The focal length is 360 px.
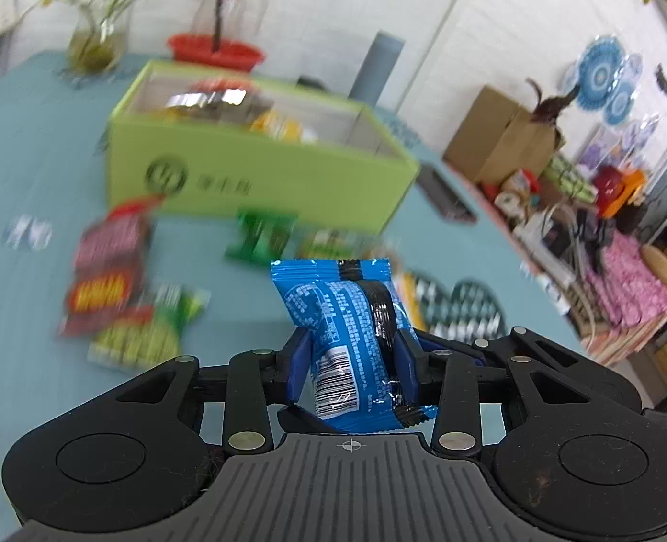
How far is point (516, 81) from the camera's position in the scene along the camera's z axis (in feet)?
2.698

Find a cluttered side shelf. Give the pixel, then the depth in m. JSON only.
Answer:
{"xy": [579, 221], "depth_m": 0.749}

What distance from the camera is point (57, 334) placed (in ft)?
0.584

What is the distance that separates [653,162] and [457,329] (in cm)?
202.0

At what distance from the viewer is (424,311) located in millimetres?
328

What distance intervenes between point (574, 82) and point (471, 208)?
0.819m

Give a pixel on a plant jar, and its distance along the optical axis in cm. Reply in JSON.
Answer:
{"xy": [95, 44], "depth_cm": 39.9}

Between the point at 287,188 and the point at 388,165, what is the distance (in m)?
0.094

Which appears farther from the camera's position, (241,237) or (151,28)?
(151,28)

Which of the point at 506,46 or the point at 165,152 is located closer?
the point at 165,152

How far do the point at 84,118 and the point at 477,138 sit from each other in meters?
0.885

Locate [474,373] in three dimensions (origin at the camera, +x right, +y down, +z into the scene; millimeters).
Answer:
(37, 28, 87)

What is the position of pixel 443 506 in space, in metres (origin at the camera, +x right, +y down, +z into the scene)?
(0.016, 0.037, 0.045)

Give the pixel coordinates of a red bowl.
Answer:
[215, 49]

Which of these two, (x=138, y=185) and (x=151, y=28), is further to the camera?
(x=151, y=28)

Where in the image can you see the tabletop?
(9, 241)

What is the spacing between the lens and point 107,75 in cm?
44.0

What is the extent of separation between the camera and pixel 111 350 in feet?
0.560

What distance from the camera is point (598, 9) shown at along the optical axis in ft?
2.104

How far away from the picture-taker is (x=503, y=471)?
0.050 metres

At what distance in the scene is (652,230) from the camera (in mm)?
1945
